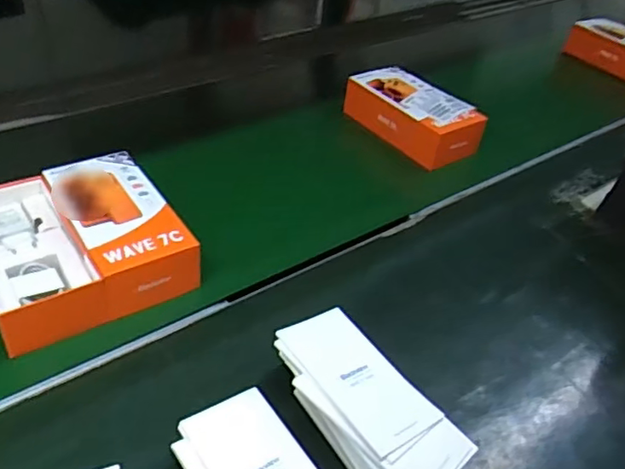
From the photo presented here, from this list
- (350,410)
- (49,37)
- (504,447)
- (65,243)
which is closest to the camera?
(350,410)

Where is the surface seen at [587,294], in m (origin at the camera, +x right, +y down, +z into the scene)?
(0.293, 0.064, 0.645)

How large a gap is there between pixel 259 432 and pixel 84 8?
1.23 meters

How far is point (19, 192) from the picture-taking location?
594mm

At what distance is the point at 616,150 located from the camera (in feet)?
2.51

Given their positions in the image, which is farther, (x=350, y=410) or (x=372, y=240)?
(x=372, y=240)

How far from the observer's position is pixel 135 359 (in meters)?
0.49

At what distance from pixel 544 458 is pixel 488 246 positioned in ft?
0.79

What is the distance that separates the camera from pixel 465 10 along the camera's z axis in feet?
3.83

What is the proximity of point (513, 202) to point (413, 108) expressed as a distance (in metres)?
0.17

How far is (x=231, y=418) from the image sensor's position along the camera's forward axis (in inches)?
16.71

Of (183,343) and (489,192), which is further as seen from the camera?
(489,192)

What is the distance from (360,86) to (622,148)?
0.34 meters

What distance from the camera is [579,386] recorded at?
52.4 centimetres

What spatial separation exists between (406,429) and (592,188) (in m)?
0.49

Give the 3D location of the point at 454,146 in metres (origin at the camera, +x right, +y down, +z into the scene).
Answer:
(0.176, -0.110, 0.747)

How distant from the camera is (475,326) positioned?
1.874 ft

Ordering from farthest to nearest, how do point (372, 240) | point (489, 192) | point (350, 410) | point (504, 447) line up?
point (489, 192)
point (372, 240)
point (504, 447)
point (350, 410)

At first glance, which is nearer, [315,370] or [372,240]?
[315,370]

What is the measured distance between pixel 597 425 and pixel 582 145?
1.431 ft

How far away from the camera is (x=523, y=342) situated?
1.826 feet

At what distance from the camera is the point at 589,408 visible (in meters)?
0.51

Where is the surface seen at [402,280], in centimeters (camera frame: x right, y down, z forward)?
(9.1, 4.7, 60.4)
